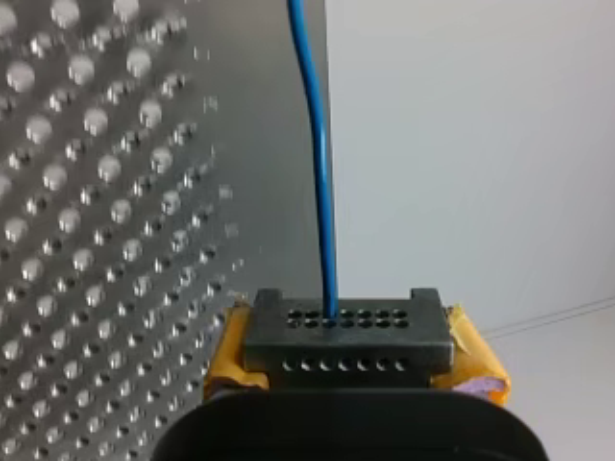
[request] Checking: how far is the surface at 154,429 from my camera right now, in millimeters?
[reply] 316 millimeters.
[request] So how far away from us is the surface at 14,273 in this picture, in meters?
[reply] 0.247 meters.
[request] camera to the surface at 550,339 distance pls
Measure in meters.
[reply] 1.335 meters.
